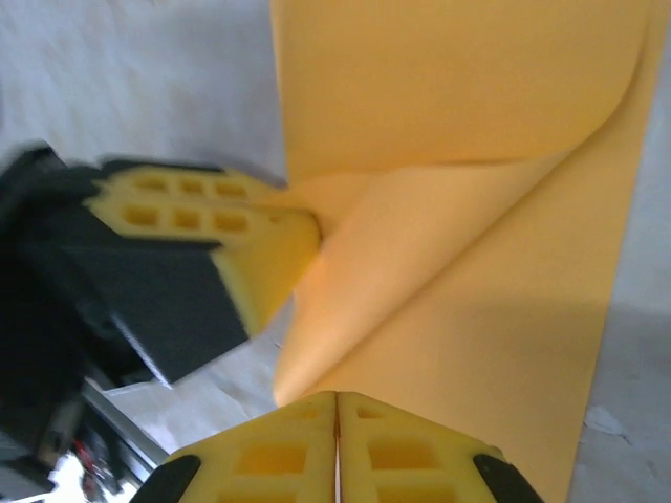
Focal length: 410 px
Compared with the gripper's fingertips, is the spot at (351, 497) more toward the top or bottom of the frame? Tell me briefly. The spot at (351, 497) is nearer the bottom of the frame than the gripper's fingertips.
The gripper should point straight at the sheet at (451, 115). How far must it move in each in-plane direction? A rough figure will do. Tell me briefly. You'd go 29 mm to the right and 59 mm up.
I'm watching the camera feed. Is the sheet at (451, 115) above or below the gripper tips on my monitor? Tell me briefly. The sheet at (451, 115) appears above the gripper tips in the photo.
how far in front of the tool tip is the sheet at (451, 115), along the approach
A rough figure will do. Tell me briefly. About 40 mm.
